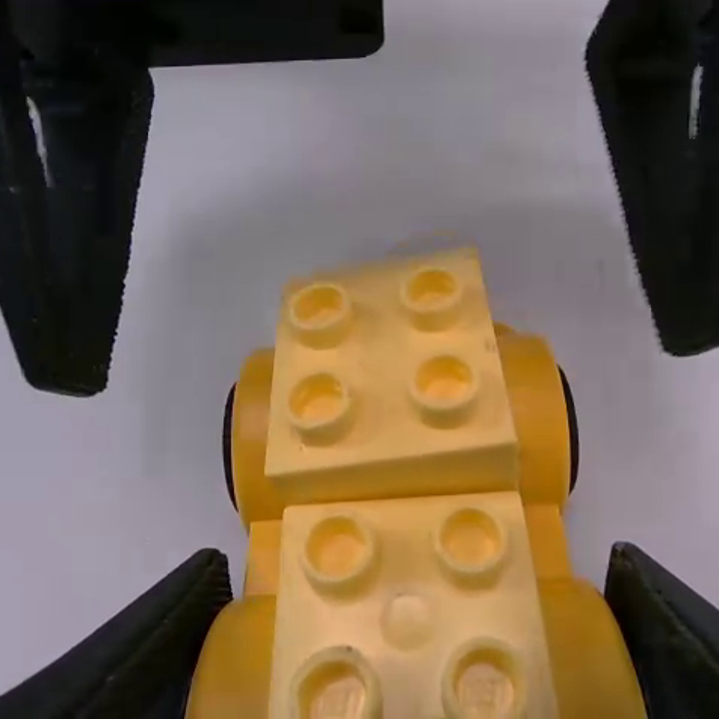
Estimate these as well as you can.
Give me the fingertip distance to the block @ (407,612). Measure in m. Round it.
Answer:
About 0.03 metres straight-line.
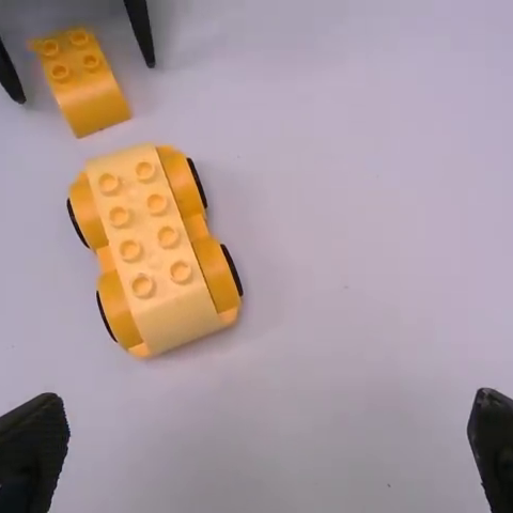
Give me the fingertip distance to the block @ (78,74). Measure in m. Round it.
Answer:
About 0.20 metres straight-line.
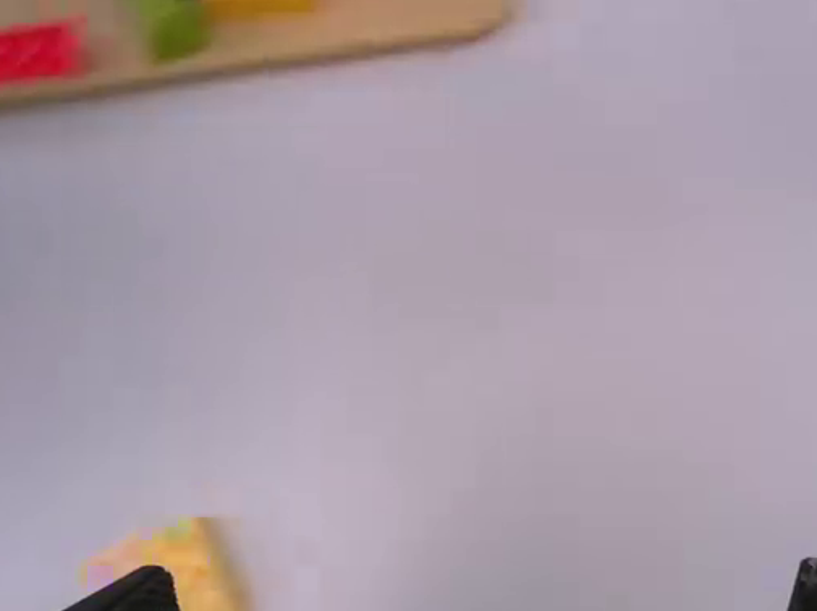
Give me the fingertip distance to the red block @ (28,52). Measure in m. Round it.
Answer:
About 0.38 metres straight-line.
